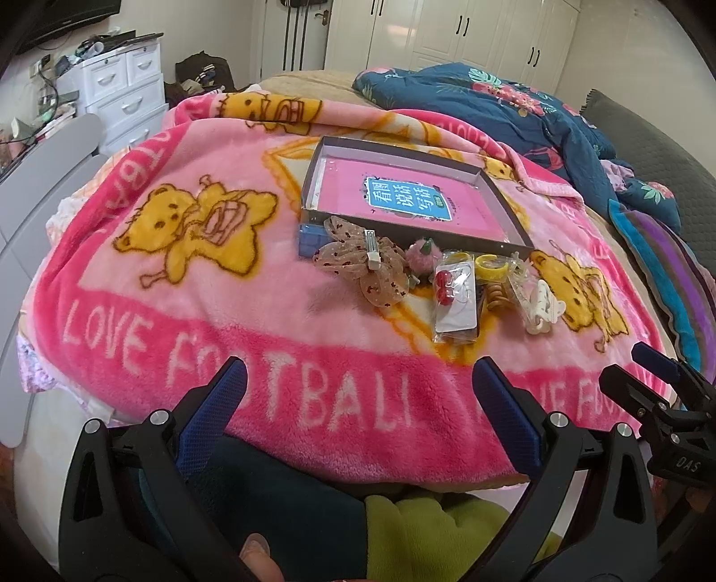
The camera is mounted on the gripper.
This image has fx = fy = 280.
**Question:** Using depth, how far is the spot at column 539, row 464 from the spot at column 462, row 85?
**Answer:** ~0.863 metres

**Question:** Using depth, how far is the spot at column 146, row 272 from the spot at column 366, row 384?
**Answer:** ~0.250 metres

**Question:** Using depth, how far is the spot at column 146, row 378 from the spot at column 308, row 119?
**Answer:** ~0.519 metres

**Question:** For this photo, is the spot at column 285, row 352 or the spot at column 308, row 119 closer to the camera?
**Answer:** the spot at column 285, row 352

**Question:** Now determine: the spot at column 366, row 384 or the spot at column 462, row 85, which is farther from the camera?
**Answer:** the spot at column 462, row 85

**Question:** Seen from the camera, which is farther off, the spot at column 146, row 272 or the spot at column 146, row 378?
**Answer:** the spot at column 146, row 272

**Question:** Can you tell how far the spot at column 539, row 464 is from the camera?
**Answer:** ~0.053 metres

